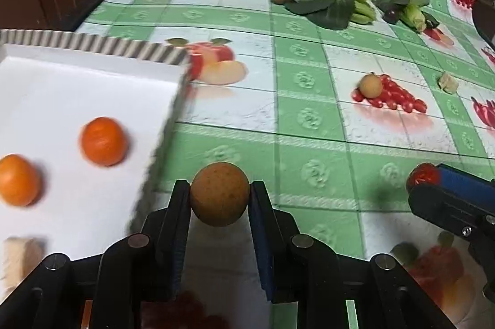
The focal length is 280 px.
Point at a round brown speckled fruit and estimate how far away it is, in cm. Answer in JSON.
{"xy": [219, 195], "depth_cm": 10.7}
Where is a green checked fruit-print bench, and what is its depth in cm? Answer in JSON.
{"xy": [311, 83], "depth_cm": 24.8}
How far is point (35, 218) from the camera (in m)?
0.145
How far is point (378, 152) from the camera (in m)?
0.199
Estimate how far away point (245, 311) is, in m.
0.125
